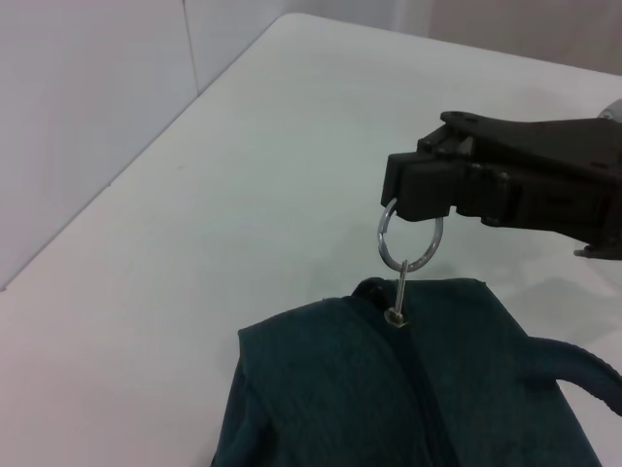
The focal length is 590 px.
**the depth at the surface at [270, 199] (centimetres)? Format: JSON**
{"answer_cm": 52.3}

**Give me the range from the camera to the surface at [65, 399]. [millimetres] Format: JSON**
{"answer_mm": 395}

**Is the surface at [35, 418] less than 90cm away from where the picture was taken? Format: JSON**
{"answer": true}

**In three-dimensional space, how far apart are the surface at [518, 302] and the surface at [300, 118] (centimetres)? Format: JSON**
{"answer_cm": 28.1}

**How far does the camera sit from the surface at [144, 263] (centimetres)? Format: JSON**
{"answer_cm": 47.3}

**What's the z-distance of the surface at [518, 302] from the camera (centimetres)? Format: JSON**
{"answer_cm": 45.2}

